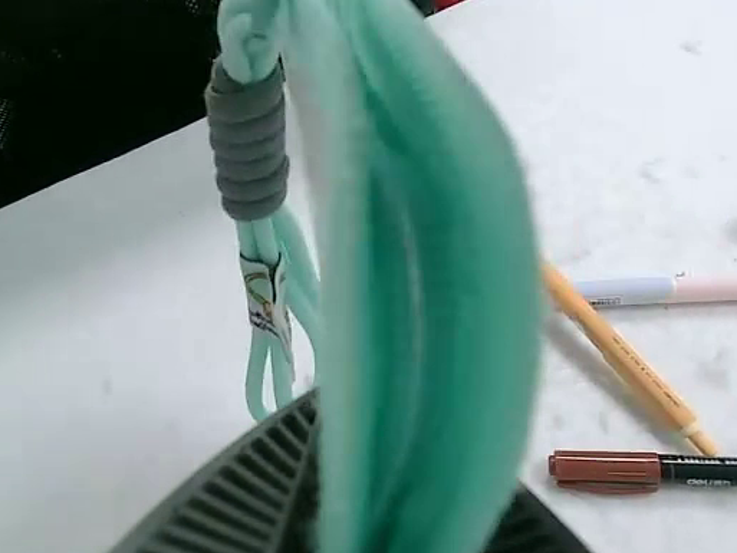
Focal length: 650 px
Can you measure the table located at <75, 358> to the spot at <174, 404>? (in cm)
~6.9 cm
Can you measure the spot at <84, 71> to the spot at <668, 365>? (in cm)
~43.6 cm
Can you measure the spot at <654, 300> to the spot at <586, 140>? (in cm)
~12.3 cm
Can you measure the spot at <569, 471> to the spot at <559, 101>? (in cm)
~24.3 cm
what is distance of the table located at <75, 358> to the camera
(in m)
~0.341 m
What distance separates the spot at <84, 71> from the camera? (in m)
~0.480 m
